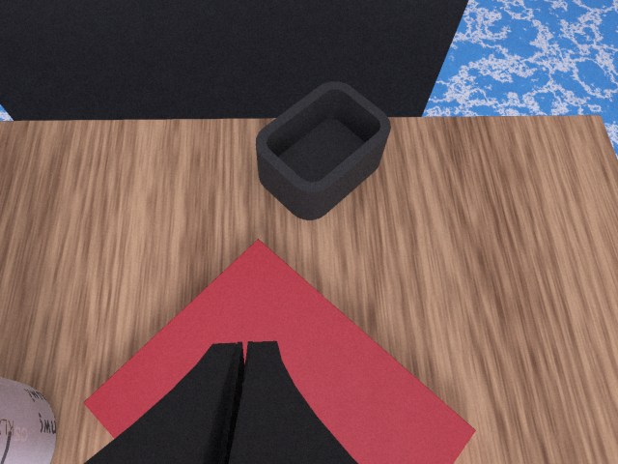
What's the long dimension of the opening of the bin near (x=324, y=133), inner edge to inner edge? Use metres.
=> 0.066 m
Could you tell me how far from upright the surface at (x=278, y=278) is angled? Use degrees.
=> 90°
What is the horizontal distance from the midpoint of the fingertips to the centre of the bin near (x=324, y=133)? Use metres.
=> 0.165 m
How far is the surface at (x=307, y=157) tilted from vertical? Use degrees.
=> 90°
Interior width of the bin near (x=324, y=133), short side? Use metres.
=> 0.044 m
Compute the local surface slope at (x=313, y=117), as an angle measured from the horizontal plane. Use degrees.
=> 90°
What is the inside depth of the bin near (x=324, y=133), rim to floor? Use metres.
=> 0.030 m
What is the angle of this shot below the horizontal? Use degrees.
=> 65°
